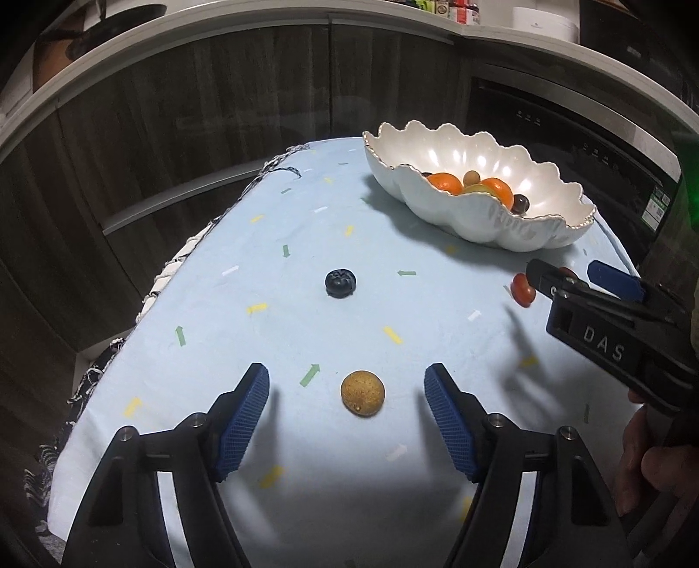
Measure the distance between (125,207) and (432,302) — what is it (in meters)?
0.624

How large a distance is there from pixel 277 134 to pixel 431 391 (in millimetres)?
578

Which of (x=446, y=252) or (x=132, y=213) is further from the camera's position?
(x=132, y=213)

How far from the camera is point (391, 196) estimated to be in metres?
0.292

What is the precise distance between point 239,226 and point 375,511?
25.8cm

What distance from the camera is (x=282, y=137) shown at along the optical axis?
1.639 ft

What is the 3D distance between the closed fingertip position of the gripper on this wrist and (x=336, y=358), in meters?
0.027

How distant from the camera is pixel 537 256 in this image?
0.745ft

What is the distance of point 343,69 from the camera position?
42.6cm

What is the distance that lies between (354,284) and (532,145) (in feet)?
2.046

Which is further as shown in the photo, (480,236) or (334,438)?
(480,236)

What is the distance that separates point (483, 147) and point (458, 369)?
363 millimetres

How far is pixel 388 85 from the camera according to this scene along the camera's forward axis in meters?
0.489

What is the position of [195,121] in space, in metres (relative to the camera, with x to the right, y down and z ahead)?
(-0.296, -0.347, 0.380)

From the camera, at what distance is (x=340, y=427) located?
0.420 feet

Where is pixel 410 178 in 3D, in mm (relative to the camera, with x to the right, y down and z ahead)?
(52, -95, 192)

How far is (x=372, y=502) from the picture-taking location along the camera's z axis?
3.95 inches

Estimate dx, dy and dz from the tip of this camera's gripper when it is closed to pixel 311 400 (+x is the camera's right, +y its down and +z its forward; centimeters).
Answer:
(-1.8, 2.1, 0.8)

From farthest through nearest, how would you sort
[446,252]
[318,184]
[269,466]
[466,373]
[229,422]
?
[318,184] → [446,252] → [466,373] → [269,466] → [229,422]

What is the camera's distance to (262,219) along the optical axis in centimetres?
25.7

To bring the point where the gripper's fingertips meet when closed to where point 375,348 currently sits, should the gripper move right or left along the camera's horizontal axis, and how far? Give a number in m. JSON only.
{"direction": "right", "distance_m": 0.019}

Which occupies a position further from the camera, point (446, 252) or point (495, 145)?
point (495, 145)

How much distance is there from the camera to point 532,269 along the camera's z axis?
0.135 m

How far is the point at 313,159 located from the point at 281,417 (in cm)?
36.5

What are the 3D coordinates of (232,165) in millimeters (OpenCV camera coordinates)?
(-245, -286, 493)

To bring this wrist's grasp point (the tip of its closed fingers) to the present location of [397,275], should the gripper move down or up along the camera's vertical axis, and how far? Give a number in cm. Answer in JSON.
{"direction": "up", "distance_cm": 5.2}

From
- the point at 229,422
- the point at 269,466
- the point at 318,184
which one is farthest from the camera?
the point at 318,184
